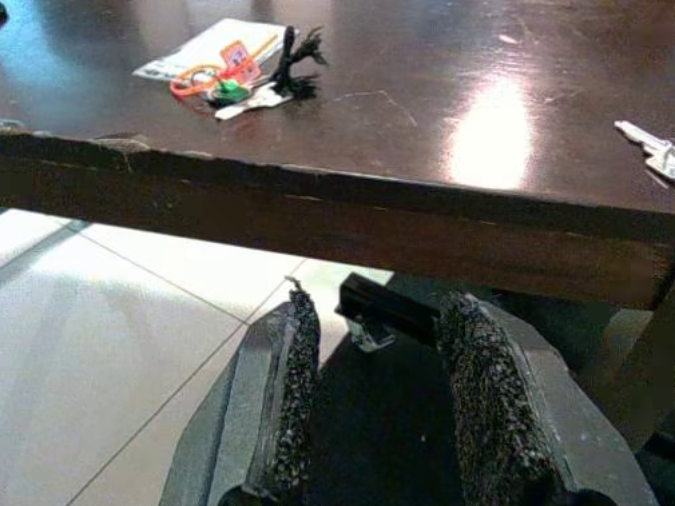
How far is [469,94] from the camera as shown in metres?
0.307

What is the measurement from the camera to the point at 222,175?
10.30 inches

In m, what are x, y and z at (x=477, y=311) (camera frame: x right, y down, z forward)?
(0.026, 0.011, 0.101)

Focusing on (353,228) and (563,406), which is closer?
(563,406)

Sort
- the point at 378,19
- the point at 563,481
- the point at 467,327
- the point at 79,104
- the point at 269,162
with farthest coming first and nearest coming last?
the point at 378,19 > the point at 79,104 > the point at 269,162 > the point at 467,327 > the point at 563,481

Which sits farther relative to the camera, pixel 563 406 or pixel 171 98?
pixel 171 98

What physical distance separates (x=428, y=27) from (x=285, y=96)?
14.6 cm

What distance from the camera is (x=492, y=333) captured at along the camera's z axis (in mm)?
92

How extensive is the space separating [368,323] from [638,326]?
834mm

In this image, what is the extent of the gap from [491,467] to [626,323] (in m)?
0.263

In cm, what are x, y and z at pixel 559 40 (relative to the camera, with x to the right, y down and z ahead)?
(14.9, -14.3, 36.6)

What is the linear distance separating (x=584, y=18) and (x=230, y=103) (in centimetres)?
27.4

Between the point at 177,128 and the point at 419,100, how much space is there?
13.1 cm

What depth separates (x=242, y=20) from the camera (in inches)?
15.97

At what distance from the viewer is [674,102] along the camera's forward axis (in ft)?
0.964

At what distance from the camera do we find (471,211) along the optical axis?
242 millimetres

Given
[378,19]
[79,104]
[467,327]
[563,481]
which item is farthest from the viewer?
[378,19]

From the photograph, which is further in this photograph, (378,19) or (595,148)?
(378,19)

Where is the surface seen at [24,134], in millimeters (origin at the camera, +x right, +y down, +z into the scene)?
(-159, -60, 274)

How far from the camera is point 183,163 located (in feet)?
0.859

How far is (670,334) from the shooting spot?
27.2cm

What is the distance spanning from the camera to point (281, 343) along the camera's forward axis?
0.299 feet

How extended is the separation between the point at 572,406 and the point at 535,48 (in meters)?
0.335
